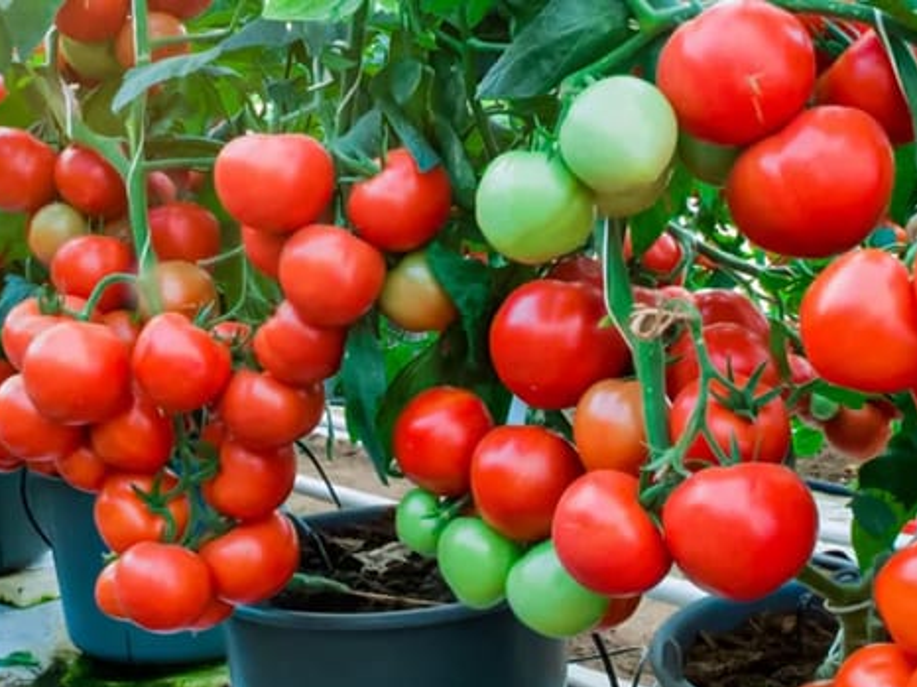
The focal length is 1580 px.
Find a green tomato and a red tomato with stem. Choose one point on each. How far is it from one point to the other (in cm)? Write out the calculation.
Green tomato: at (534, 207), depth ≈ 73.0 cm
Red tomato with stem: at (813, 184), depth ≈ 67.7 cm
Difference across the image ≈ 11.8 cm
Depth difference = 73.0 − 67.7 = 5.3 cm
Total distance = √(difference across the image² + depth difference²) = √(11.8² + 5.3²) = 12.9 cm
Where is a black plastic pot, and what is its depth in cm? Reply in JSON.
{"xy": [79, 585], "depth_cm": 174.2}
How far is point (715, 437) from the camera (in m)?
0.727
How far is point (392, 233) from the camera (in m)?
0.860
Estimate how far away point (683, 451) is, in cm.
71.5
